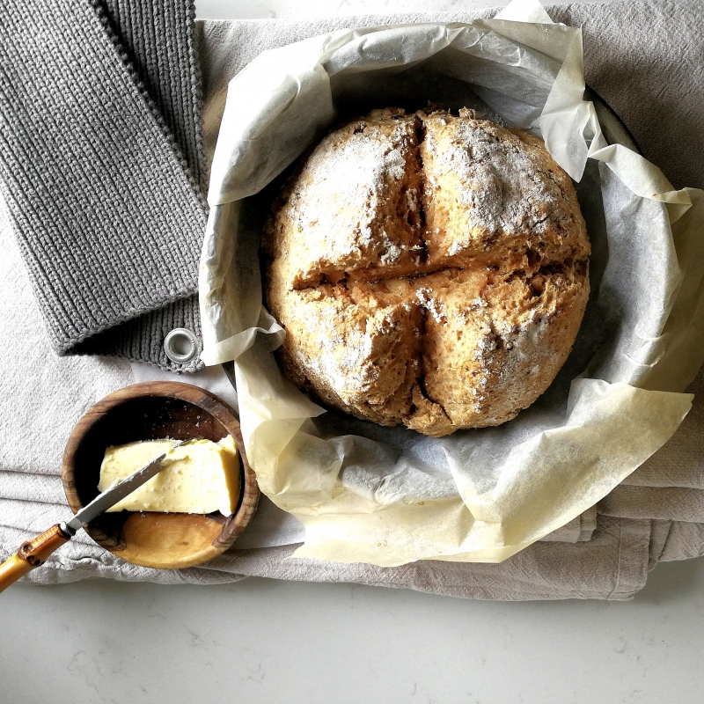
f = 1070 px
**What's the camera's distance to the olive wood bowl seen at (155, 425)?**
approx. 66.2 cm

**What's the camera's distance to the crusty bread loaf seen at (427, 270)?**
approx. 56.1 cm

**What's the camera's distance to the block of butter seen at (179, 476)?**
approx. 64.2 cm

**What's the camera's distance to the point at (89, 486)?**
approx. 65.5 cm

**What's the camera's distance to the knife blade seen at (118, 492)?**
approx. 62.8 cm

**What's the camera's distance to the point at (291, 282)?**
approx. 56.2 cm

